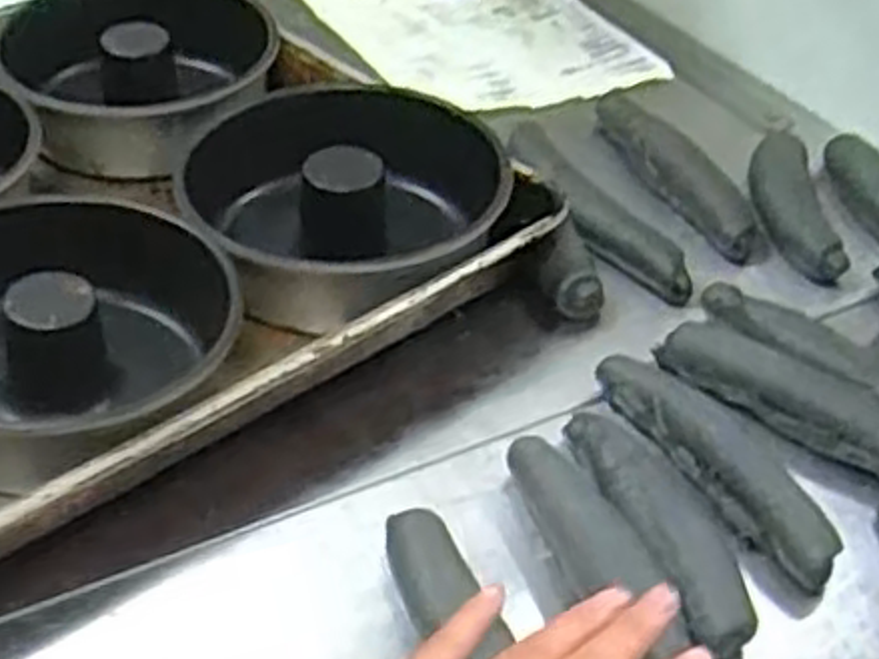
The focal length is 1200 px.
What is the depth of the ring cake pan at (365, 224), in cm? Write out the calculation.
Opposite edges: (229, 260), (487, 127)
Physical span ≈ 15.6 cm
Span in pixels = √((487 − 229)² + (260 − 127)²) = 290 px
Distance = focal length × physical span / span in pixels = 1200 × 15.6 / 290 = 64.6 cm
